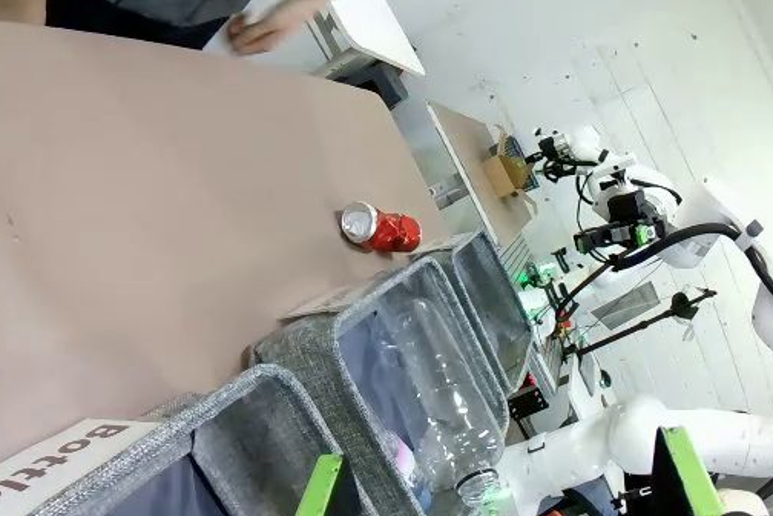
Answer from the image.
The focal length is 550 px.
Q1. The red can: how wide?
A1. Around 4.8 cm.

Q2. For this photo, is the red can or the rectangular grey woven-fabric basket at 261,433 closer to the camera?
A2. The rectangular grey woven-fabric basket.

